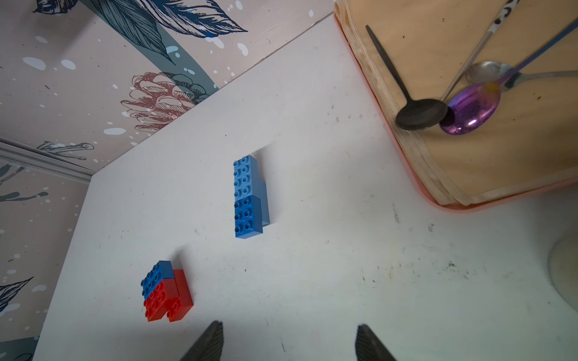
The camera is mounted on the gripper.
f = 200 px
the red studded plastic brick at (x=161, y=298)_width (inches) = 1.4
the red studded plastic brick at (x=161, y=298) depth (from camera) (inches) = 11.6
